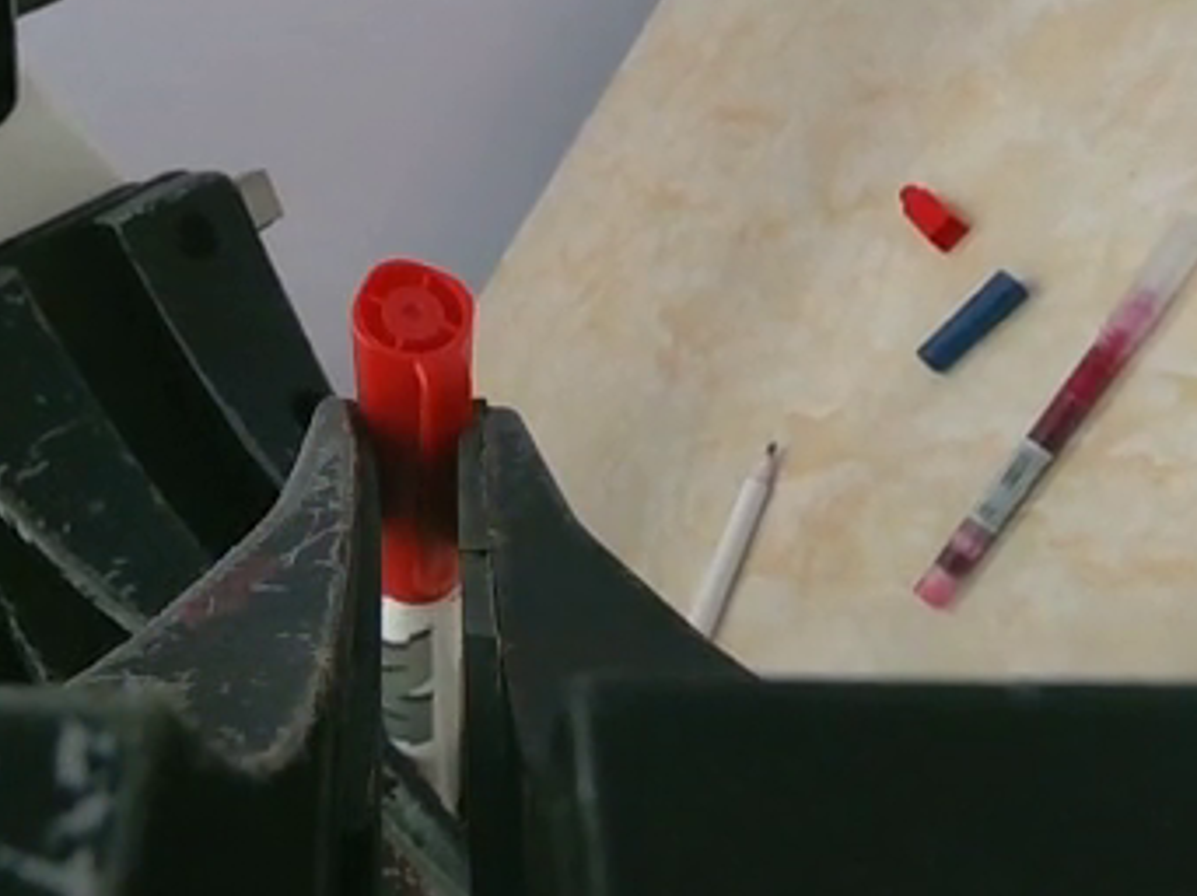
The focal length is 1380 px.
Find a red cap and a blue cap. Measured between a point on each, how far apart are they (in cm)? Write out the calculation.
Red cap: at (414, 309), depth ≈ 13.6 cm
Blue cap: at (995, 299), depth ≈ 45.9 cm
Gap in the image plane ≈ 18.0 cm
Depth gap = 45.9 − 13.6 = 32.3 cm
Straight-line distance = √(gap in the image plane² + depth gap²) = √(18.0² + 32.3²) = 37.0 cm
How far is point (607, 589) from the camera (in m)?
0.094
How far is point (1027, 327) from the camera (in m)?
0.454
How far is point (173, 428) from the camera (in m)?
0.211
